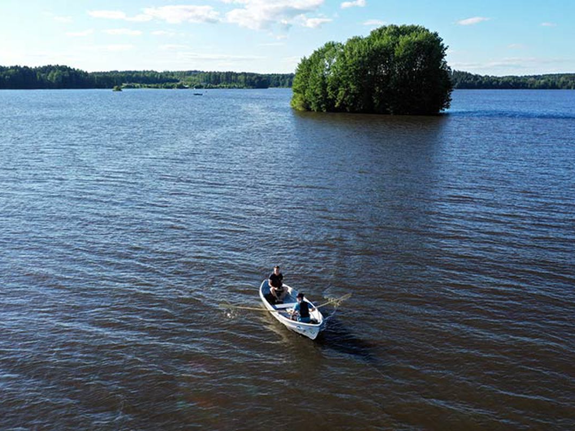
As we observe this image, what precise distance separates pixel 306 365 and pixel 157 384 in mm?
5792

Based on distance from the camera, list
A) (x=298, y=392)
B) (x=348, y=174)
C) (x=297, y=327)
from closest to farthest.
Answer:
(x=298, y=392), (x=297, y=327), (x=348, y=174)

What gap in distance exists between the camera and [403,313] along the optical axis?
23769 millimetres

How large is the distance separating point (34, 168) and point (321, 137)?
42.2m

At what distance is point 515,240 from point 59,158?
4952cm

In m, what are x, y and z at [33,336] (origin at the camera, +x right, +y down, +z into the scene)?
(-11.06, 5.26, 21.70)

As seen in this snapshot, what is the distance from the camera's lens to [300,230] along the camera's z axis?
34.4 meters

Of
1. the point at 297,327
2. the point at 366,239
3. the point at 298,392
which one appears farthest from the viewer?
the point at 366,239

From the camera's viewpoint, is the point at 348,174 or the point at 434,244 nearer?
the point at 434,244

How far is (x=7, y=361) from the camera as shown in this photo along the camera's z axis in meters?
20.0

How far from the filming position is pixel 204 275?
90.7 ft

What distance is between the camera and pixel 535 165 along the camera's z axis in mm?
53827

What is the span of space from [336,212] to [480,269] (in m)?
12.9

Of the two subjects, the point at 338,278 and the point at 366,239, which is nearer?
the point at 338,278

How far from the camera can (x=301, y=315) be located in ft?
72.1

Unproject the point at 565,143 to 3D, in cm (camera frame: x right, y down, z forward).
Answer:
(3857, -1006, 6927)

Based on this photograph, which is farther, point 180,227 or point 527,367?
point 180,227

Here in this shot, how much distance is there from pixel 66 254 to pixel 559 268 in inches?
1125

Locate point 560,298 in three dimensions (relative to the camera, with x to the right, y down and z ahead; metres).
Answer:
(13.52, 4.13, 24.76)

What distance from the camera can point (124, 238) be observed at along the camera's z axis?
32.6 meters

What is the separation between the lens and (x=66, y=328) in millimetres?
22276

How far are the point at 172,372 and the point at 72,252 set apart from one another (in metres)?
14.5

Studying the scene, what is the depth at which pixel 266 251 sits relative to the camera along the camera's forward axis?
30.8 metres
